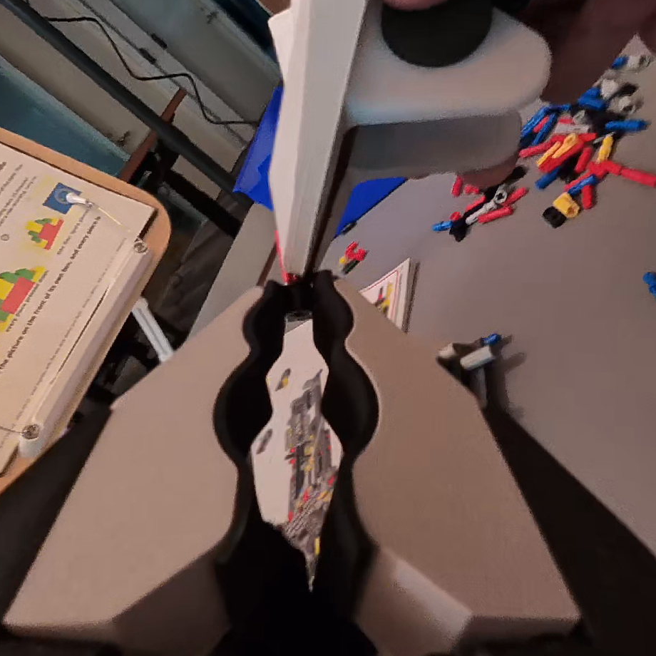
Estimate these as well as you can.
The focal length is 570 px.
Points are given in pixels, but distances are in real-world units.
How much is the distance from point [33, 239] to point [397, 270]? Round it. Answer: 0.33 m
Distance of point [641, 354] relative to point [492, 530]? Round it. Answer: 0.19 m
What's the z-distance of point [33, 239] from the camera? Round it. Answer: 0.51 m
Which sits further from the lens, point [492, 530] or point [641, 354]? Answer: point [641, 354]
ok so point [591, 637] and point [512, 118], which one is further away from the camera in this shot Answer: point [512, 118]
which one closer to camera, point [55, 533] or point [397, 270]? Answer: point [55, 533]
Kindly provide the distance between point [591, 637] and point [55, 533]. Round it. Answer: 0.07 m
